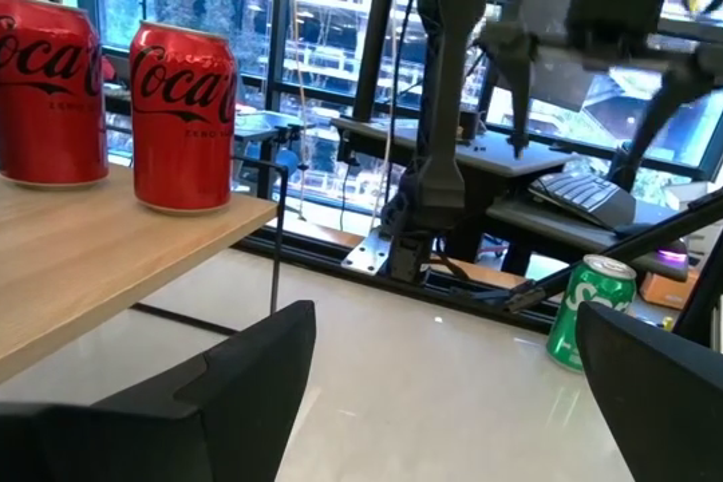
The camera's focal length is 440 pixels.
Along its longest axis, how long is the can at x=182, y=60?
roughly 11.7 cm
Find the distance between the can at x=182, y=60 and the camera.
roughly 26.2 cm
